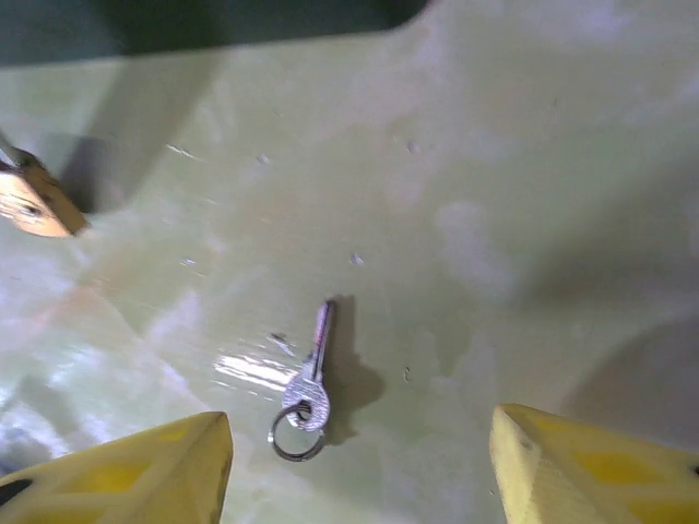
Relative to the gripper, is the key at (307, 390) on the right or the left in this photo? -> Left.
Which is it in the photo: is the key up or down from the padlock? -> Down.
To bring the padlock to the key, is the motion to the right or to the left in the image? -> Right.
